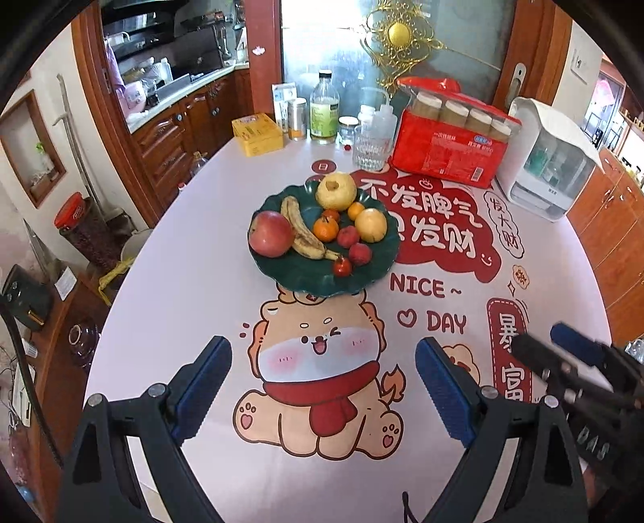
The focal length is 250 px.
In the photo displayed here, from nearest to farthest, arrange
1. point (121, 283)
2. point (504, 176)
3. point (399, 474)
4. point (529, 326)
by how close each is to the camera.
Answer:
point (399, 474) < point (529, 326) < point (504, 176) < point (121, 283)

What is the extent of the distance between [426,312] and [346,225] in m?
0.19

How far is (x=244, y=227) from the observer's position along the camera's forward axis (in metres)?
0.42

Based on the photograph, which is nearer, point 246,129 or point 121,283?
point 246,129

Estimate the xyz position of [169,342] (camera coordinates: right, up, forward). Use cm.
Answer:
(-22.0, -10.1, 30.2)

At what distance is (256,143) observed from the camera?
531 mm

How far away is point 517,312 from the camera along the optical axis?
0.34 m

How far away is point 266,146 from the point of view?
55.1 cm

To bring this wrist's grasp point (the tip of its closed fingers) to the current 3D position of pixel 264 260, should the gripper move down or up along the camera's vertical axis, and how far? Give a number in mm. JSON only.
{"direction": "up", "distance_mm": 53}

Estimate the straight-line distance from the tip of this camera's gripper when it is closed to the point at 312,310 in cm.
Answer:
20.9

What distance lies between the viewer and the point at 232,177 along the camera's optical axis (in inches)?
19.96

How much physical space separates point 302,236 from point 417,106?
1.188ft

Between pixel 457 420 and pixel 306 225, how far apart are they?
1.242ft

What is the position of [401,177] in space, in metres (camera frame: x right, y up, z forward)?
(0.188, 0.220, 0.521)

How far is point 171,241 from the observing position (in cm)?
40.1

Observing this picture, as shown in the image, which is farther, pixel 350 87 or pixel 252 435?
pixel 350 87

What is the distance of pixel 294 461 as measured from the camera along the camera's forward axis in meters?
0.23

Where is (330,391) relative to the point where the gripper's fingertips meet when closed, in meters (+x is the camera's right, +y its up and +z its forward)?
(0.012, -0.110, 0.149)

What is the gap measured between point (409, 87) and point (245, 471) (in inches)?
27.31

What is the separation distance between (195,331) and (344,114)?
648mm

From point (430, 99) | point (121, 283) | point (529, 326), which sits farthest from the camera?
point (121, 283)

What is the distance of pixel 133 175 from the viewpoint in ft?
2.86

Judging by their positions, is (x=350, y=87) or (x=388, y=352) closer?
(x=388, y=352)

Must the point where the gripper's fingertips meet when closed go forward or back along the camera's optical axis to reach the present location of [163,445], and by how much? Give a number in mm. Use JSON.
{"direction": "back", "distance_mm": 84}

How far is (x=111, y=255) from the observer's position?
38.83 inches

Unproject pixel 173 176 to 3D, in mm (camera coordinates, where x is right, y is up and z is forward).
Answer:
(-908, 592, 1247)

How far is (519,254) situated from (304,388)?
1.669ft
